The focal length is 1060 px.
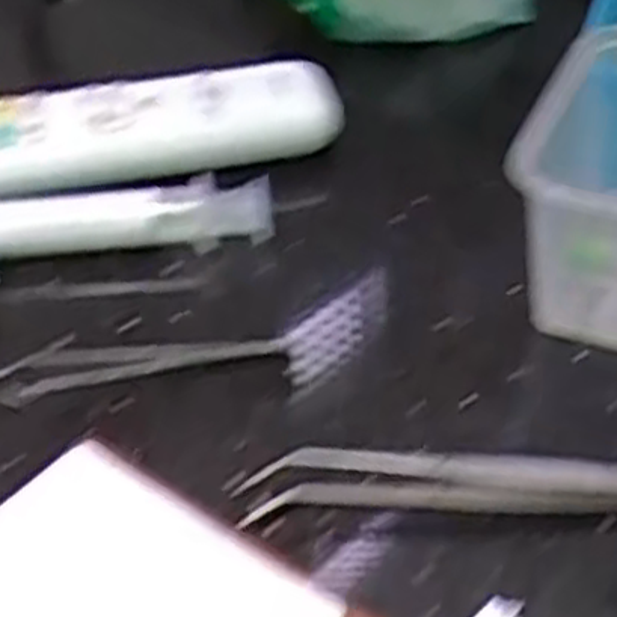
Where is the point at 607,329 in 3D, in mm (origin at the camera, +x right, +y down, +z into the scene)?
(91, 6, 316)

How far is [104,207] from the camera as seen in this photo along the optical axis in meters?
0.36

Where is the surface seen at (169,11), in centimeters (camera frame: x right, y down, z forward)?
(-7.9, -17.2, 63.5)

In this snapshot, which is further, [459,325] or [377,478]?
[459,325]

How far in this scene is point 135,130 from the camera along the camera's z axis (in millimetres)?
387

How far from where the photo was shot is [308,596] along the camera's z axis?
0.778 ft

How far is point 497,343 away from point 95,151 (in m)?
0.16

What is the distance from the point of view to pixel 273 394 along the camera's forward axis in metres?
0.31

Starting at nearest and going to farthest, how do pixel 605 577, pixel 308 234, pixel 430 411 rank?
1. pixel 605 577
2. pixel 430 411
3. pixel 308 234

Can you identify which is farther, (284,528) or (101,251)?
(101,251)

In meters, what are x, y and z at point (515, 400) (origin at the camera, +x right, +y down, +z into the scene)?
(0.060, 0.027, 0.303)

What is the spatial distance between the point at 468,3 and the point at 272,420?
0.29m

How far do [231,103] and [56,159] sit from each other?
6.7cm

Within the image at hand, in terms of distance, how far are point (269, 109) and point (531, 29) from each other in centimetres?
18.7

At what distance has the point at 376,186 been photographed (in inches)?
15.99

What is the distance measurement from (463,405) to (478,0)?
0.909 feet

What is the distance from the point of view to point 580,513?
266 millimetres

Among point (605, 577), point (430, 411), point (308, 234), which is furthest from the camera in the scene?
point (308, 234)

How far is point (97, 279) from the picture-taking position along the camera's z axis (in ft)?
1.20

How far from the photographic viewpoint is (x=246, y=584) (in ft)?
0.79

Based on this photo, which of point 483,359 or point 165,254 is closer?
point 483,359

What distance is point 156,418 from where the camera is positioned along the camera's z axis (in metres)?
0.31

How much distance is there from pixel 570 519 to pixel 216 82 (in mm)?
226
